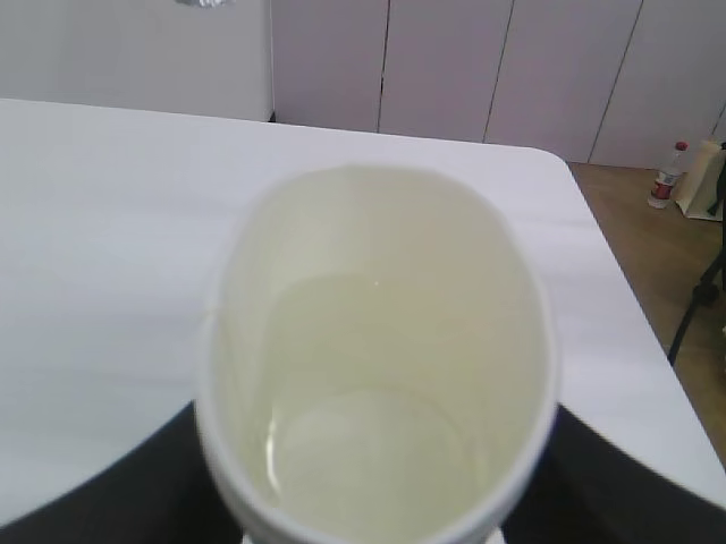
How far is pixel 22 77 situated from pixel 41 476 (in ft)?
2.00

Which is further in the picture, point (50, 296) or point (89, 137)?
point (89, 137)

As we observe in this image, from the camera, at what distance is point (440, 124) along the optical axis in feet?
7.01

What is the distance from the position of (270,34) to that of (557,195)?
167.0 centimetres

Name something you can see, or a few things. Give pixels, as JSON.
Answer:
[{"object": "water", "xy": [363, 442]}]

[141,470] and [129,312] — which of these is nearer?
[141,470]

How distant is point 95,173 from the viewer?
0.41 m

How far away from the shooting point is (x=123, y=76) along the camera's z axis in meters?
0.90

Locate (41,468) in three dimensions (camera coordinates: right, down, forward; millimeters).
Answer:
(-124, 83, 217)

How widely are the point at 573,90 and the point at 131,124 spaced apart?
1.94 metres

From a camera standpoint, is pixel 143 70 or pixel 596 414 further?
pixel 143 70

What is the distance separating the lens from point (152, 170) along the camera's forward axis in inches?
16.61

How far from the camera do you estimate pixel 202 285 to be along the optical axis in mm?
318

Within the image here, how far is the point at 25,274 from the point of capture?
308 millimetres

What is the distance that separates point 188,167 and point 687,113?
2213mm

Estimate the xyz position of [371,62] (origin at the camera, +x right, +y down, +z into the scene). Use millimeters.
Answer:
(29, -678, 1987)

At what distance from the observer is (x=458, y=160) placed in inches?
18.68

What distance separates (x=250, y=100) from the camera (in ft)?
5.53
